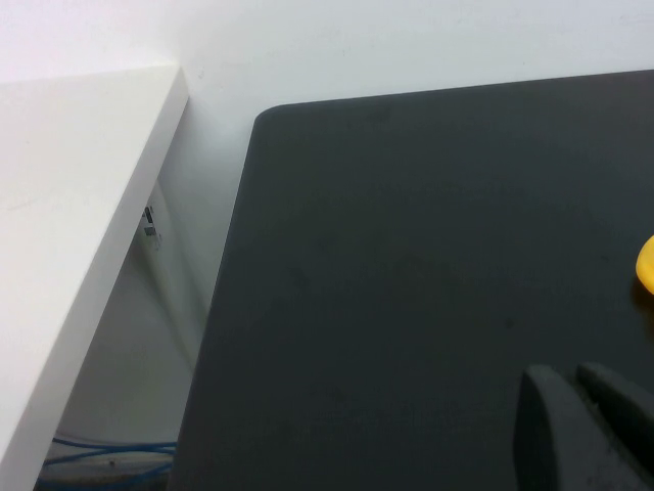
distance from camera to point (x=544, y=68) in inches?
Looks like 27.1 inches.
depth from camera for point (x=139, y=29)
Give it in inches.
27.1 inches from the camera.
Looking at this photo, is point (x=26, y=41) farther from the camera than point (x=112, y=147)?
Yep
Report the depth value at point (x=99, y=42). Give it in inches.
I'd say 27.6 inches.
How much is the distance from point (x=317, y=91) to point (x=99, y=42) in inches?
Best guess: 9.8 inches.
